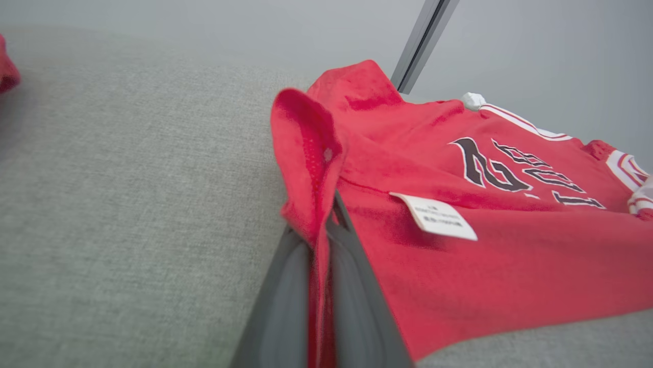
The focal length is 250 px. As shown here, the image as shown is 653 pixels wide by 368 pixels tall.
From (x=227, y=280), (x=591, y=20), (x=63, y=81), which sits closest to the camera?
(x=227, y=280)

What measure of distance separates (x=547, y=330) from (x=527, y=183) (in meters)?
0.127

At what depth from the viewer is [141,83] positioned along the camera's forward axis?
0.197 metres

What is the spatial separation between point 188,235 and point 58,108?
13.9cm

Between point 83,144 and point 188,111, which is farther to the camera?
point 188,111

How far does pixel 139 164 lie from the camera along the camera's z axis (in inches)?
5.43

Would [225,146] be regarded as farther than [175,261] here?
Yes

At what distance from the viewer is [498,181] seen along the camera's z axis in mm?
199

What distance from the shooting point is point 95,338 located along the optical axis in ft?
0.275

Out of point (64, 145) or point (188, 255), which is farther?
point (64, 145)

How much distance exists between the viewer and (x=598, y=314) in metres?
0.135

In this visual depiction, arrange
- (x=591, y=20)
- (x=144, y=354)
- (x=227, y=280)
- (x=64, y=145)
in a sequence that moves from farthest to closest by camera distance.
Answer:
(x=591, y=20) → (x=64, y=145) → (x=227, y=280) → (x=144, y=354)

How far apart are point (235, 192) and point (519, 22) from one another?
0.698 meters

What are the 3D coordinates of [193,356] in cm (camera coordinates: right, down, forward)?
(-4.8, 6.5, 8.7)

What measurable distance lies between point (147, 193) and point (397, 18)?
1.896ft

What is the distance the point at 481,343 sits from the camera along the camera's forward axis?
114 mm

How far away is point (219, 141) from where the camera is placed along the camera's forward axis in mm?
165

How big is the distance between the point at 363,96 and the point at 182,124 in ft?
0.469

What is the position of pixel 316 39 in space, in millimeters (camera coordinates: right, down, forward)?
(-19, -305, 549)

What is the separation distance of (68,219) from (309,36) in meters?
0.552

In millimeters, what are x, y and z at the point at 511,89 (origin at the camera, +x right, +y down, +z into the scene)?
(477, -224, 623)

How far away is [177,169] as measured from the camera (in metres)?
0.141

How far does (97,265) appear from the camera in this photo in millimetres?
99
